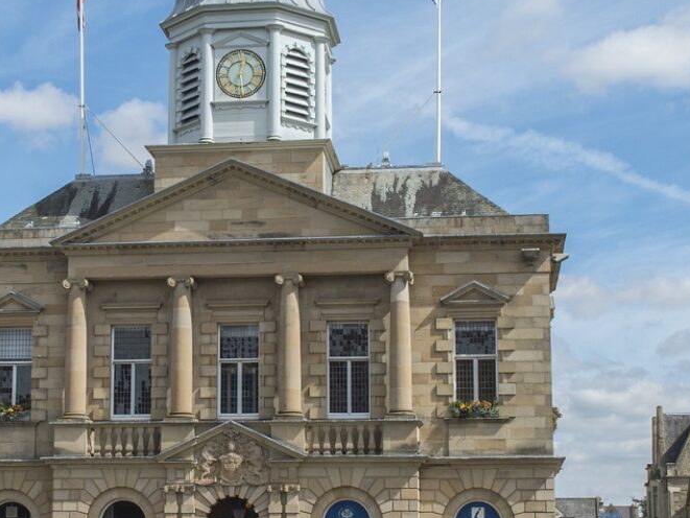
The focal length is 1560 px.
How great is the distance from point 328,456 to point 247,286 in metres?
4.73

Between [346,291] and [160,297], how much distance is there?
4652 millimetres

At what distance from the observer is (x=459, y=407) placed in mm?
37712

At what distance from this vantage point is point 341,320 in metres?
38.3

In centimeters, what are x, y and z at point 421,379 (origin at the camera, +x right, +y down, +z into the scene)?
(185, 295, 3813)

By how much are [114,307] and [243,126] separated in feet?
21.4

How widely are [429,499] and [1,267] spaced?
12.4m

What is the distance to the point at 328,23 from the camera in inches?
1721

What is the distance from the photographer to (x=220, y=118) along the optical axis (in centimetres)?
4214

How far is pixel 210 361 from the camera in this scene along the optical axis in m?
38.3

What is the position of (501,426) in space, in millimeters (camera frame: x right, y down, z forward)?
(3776, 4060, 37841)

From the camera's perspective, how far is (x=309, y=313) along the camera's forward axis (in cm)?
3833

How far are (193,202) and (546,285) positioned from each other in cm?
891

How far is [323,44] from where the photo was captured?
143 ft

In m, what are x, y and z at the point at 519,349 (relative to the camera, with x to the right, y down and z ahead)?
(4.23, 2.21, 38.21)

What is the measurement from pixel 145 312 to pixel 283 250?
3883 mm

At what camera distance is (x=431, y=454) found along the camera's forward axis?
37.6 m

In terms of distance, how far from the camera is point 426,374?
38138mm
